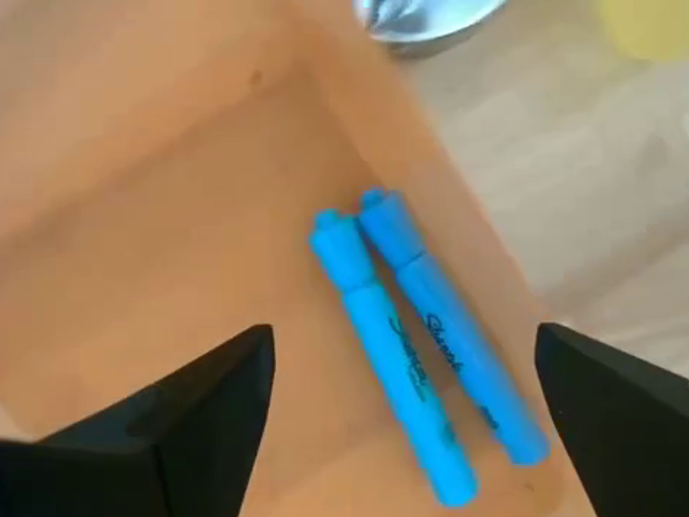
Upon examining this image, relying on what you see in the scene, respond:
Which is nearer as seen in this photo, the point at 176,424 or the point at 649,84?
the point at 176,424

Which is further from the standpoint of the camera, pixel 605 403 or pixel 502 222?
pixel 502 222

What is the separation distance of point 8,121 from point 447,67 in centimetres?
16.0

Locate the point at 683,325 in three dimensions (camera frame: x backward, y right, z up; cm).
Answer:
(-19.7, 14.6, -2.9)

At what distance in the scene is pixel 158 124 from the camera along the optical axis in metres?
0.176

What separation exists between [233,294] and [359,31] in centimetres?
10.8

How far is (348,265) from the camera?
170 mm

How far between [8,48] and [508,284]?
202 mm

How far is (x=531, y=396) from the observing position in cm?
19.6

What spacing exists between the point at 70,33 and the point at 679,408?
205 millimetres

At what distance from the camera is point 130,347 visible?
0.607 ft

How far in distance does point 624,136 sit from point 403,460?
16.0 cm

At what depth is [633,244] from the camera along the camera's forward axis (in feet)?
0.628

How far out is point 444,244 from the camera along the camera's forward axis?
0.187 m

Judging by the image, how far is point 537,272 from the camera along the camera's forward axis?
190mm

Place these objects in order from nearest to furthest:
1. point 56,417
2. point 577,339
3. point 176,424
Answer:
point 176,424
point 577,339
point 56,417

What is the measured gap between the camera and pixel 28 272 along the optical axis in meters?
0.180

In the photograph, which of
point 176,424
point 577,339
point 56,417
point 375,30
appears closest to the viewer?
point 176,424

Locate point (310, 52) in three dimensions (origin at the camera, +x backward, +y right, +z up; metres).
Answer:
(-0.176, -0.012, 0.075)

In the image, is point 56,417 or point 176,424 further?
point 56,417

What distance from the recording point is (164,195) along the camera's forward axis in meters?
0.179

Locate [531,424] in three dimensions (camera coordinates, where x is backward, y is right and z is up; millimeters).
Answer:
(-184, 74, -66)

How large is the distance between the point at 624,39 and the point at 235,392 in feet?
0.640
